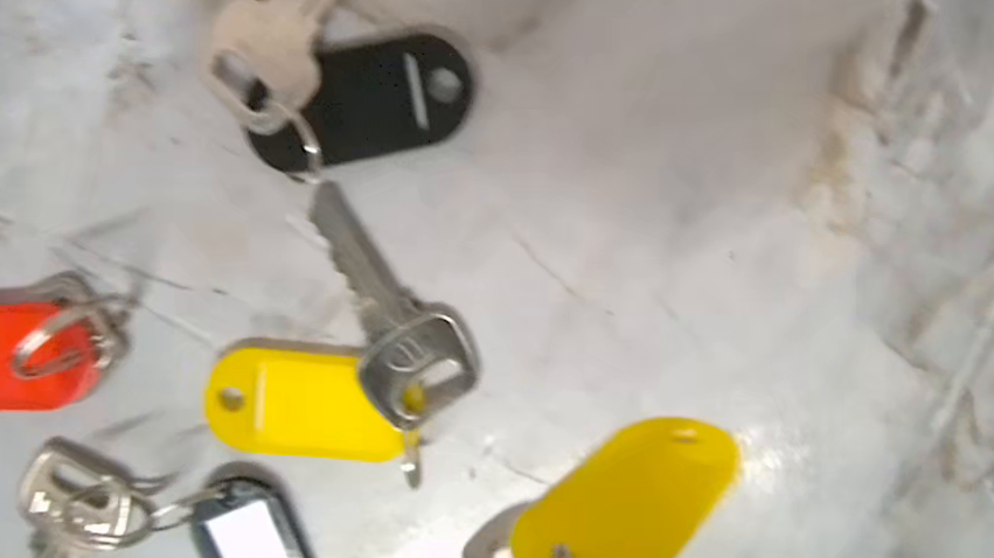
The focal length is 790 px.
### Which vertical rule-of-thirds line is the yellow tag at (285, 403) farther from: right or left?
Right

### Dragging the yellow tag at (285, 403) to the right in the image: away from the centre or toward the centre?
Toward the centre

